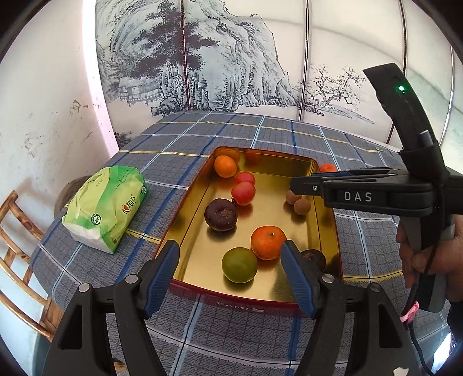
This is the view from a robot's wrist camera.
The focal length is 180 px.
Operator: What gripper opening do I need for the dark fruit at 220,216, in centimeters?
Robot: ~4.0cm
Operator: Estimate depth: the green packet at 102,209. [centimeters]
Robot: ~19.2cm
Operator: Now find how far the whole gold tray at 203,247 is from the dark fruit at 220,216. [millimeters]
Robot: ~44mm
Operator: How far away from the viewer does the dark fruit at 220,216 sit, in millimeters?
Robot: ~215mm
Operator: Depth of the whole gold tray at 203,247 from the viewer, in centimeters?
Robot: ~21.1cm
